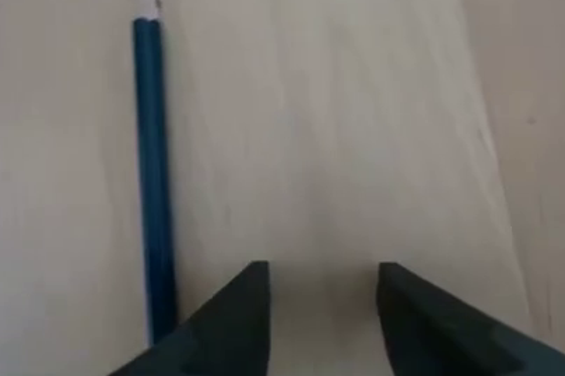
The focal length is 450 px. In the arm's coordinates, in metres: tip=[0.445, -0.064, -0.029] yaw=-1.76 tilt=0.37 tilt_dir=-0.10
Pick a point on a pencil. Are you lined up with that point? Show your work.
Pencil: at (154, 155)
Going straight down, the gripper lands at: (332, 284)
Error right in the image ≈ -0.044 m
Error up in the image ≈ 0.031 m
Image right, in the arm's axes = (cos(yaw), sin(yaw)) = (cos(-1.76), sin(-1.76)) = (-0.188, -0.982)
Image up, in the arm's axes = (-sin(yaw), cos(yaw)) = (0.982, -0.188)
Move = error right × image right + error up × image up = -0.044 × (-0.188, -0.982) + 0.031 × (0.982, -0.188) = (0.039, 0.037) m
Goal = tip + move = (0.445, -0.064) + (0.039, 0.037) = (0.484, -0.027) m
Distance to move = √(0.039² + 0.037²) = 0.054 m
Lined up (within 0.02 m)? 0.054 ≥ 0.02, so no
